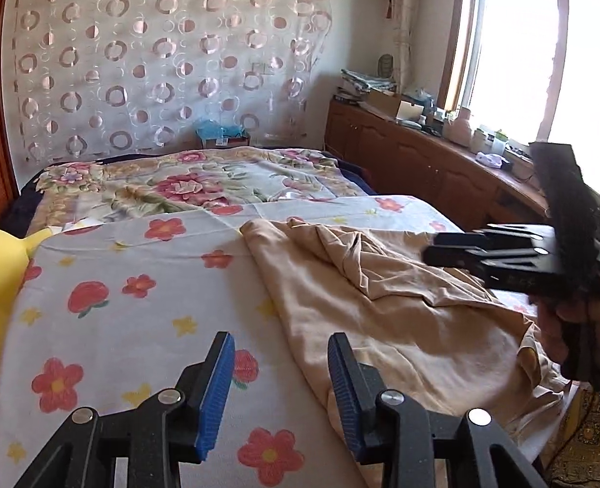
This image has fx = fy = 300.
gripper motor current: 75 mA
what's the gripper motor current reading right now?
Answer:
75 mA
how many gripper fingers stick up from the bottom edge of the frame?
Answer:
two fingers
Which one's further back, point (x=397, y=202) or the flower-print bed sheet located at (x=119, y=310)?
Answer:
point (x=397, y=202)
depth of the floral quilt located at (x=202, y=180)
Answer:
109.5 centimetres
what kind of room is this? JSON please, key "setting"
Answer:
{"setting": "bedroom"}
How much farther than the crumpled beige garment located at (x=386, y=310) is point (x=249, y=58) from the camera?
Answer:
144.4 centimetres
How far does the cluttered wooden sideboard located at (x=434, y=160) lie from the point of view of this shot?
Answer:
145.0 centimetres
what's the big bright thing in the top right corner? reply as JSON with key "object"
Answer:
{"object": "window"}
